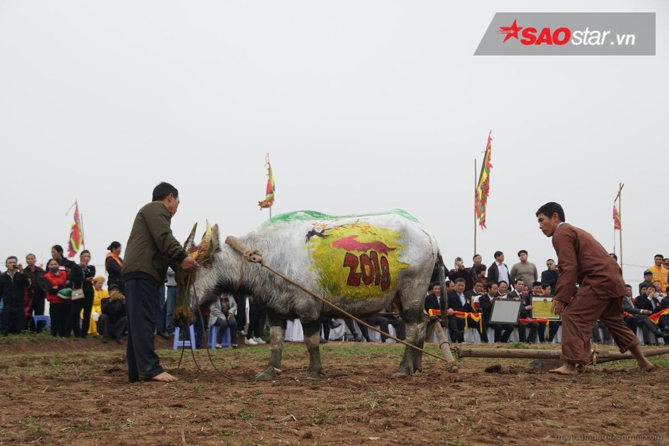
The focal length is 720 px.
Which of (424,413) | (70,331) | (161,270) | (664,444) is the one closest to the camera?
(664,444)

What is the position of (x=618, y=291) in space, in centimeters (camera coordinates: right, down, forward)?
(346, 84, 871)

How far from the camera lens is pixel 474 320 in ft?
56.1

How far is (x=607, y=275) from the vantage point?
8.67m

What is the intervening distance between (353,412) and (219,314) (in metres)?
10.3

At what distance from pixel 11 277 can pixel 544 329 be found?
12.4 meters

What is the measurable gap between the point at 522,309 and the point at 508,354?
798cm

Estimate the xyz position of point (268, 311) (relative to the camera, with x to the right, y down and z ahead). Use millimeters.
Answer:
(-812, 1095, 8875)

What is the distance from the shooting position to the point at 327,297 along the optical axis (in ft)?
28.7

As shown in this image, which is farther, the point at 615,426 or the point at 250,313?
the point at 250,313

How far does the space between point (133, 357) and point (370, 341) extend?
35.1ft

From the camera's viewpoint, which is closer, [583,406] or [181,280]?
[583,406]

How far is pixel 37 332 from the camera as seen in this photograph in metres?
16.7

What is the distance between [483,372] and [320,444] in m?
4.91

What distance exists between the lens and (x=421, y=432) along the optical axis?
5176 millimetres

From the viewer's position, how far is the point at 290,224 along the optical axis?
9.08 meters

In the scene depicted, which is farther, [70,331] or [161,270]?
[70,331]

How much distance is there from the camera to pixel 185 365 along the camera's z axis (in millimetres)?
11188

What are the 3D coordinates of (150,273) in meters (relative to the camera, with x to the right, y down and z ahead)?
(-2.16, 0.59, 8.39)

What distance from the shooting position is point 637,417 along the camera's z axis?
564 cm

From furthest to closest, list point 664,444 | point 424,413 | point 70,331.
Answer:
1. point 70,331
2. point 424,413
3. point 664,444

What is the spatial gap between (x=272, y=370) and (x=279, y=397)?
210cm

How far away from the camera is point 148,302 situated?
844 centimetres
